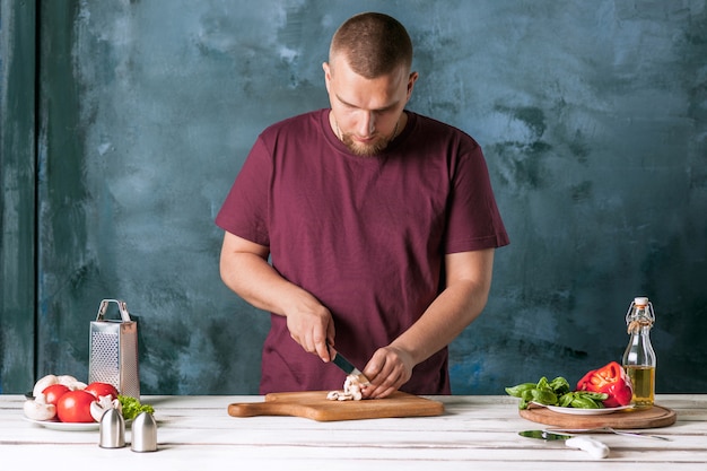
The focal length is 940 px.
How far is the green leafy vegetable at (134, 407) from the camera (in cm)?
189.2
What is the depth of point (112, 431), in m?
1.73
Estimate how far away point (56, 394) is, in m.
1.91
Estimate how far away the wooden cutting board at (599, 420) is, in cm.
196.0
